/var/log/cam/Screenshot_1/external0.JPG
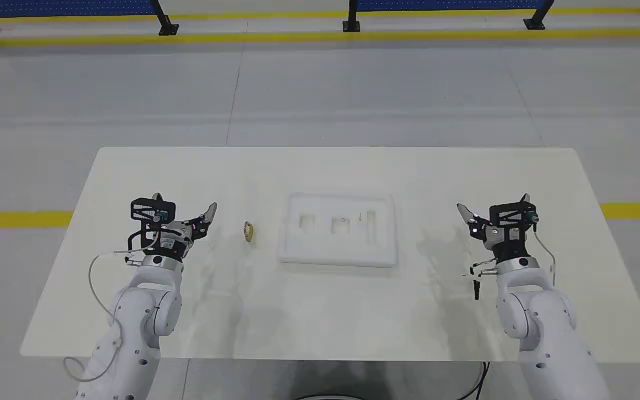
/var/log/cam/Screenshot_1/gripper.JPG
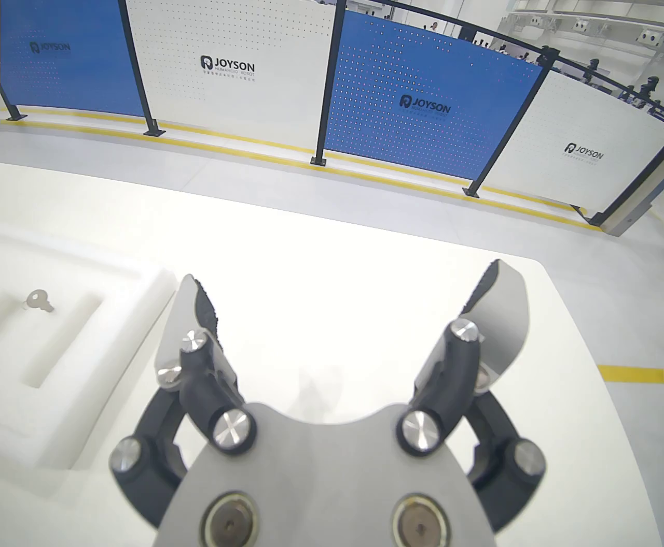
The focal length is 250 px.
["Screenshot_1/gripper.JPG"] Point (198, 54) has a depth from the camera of 1600 mm.
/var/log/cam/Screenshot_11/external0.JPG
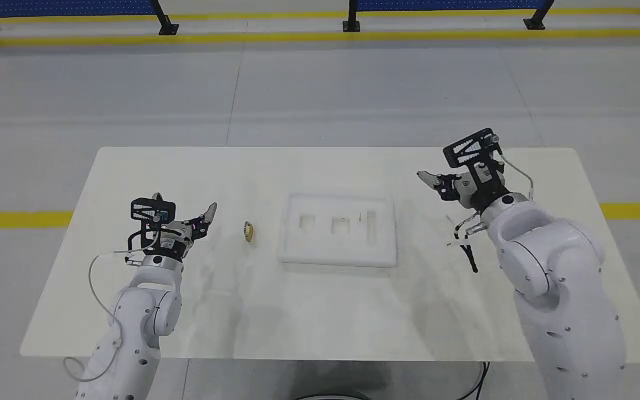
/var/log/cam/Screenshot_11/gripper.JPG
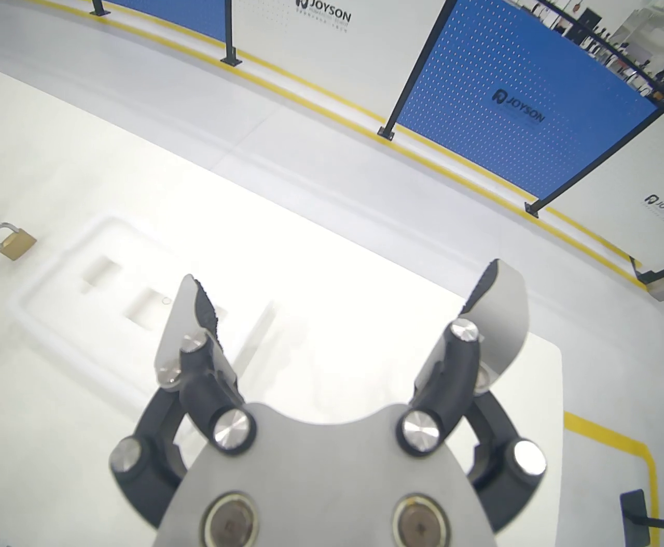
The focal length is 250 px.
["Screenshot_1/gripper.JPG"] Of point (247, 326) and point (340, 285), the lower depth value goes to point (247, 326).
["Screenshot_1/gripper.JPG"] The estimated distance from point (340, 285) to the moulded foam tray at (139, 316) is 239 mm.
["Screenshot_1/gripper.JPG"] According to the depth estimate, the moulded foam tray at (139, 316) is 244 mm from the camera.
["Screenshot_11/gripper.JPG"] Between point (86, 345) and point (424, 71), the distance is 2095 mm.
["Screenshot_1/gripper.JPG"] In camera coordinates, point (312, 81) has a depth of 1703 mm.
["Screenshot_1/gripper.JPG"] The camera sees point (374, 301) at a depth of 344 mm.
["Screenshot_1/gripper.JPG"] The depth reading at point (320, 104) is 1808 mm.
